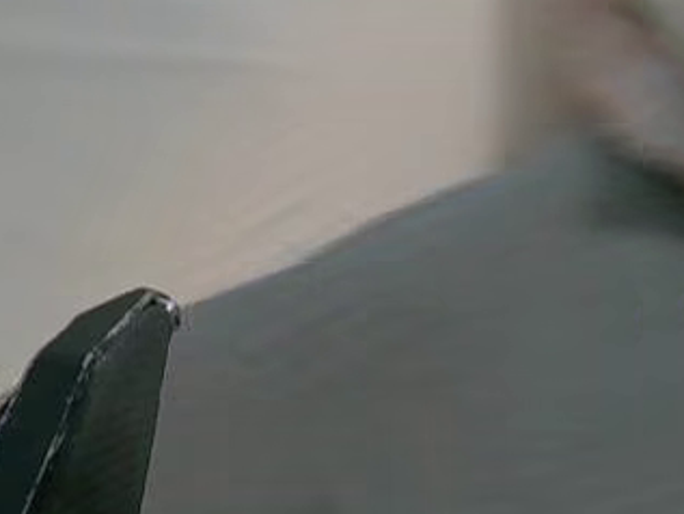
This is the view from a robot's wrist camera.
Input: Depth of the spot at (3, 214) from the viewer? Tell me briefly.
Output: 19.5in from the camera.
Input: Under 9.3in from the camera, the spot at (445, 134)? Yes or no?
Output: no
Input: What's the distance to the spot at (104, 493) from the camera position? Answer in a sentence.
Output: The spot at (104, 493) sits about 3.4in away.
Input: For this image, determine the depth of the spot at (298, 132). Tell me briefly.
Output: 20.2in.
